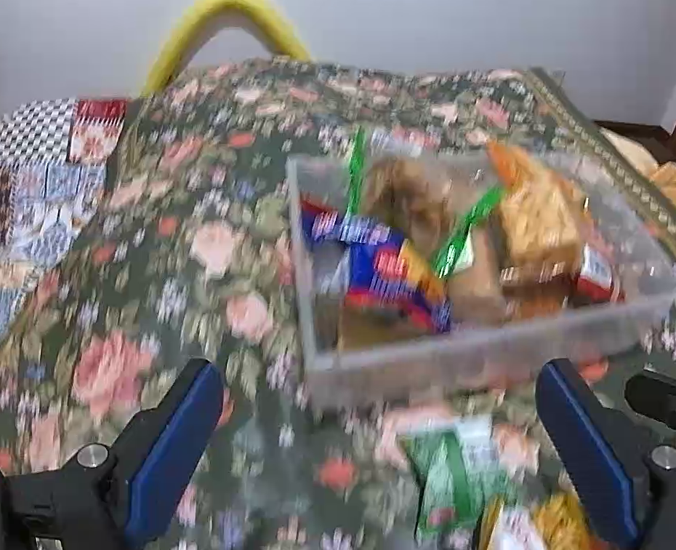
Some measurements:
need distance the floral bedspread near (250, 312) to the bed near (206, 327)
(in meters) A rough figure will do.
Approximately 0.03 m.
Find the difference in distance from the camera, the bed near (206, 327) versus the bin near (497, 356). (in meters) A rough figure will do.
Approximately 0.06 m.
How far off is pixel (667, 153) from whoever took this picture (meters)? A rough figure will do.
Approximately 1.76 m.
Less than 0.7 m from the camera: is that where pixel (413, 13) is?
Nope.
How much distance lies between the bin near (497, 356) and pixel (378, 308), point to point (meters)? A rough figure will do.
Approximately 0.07 m.
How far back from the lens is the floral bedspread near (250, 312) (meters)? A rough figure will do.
Approximately 0.30 m.
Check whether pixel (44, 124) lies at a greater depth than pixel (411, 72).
Nope.
